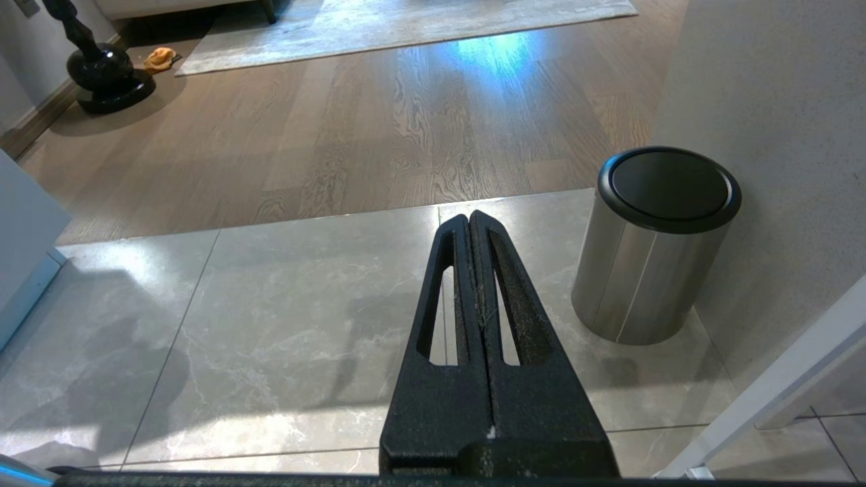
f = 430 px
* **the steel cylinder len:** 359 mm
